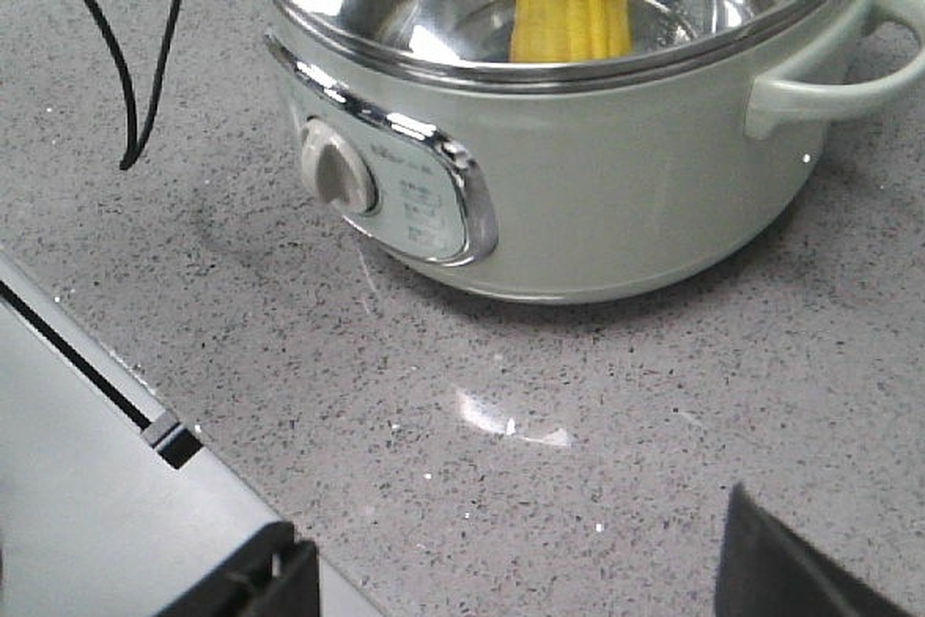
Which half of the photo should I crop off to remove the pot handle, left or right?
Right
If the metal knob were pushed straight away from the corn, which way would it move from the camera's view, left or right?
Left
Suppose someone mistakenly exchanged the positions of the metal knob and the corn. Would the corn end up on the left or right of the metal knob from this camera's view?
Left
